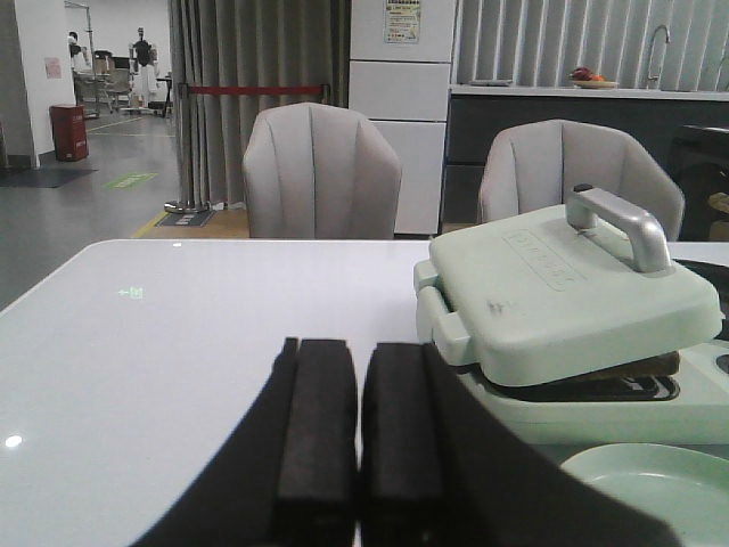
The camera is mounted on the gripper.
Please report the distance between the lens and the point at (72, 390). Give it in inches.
19.0 in.

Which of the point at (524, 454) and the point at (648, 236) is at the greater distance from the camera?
The point at (648, 236).

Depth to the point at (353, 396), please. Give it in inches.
3.8 in.

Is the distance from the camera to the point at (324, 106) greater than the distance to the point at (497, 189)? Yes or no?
Yes.

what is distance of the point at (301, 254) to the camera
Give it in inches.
33.1 in.

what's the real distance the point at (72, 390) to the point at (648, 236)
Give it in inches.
18.9 in.

